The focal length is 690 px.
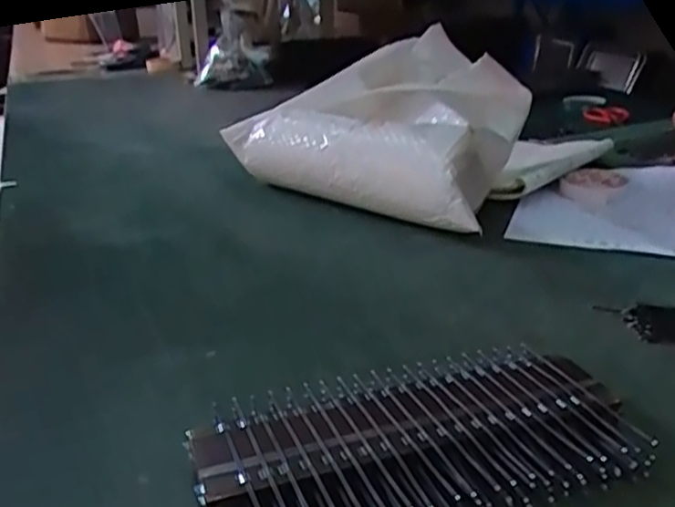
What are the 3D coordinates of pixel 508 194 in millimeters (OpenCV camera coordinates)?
(213, -73, 863)

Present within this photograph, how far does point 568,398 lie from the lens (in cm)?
45.2

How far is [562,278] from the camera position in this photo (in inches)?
26.87

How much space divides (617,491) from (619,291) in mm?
292

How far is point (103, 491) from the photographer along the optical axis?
0.410 meters

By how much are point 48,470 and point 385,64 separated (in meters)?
0.697

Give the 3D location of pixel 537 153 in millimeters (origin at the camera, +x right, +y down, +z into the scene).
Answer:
(307, -153, 1062)

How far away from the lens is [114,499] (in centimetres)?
40.5

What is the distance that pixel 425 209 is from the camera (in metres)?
0.759

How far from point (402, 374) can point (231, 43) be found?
144.6 cm

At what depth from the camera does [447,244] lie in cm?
76.4

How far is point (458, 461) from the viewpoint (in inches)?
15.71

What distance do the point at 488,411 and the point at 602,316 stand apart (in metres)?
0.216

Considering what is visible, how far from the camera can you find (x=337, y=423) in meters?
0.427

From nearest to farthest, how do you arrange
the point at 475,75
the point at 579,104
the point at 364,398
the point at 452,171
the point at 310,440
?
1. the point at 310,440
2. the point at 364,398
3. the point at 452,171
4. the point at 475,75
5. the point at 579,104

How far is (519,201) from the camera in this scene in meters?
0.871

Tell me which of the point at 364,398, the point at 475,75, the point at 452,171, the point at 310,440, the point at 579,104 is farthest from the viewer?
the point at 579,104

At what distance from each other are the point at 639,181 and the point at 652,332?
1.333 feet

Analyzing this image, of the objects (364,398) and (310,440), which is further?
(364,398)

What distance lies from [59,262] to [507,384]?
548mm

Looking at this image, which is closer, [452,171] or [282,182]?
[452,171]

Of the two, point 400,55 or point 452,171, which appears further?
point 400,55

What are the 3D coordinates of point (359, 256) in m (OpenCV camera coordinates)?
(0.025, 0.004, 0.769)
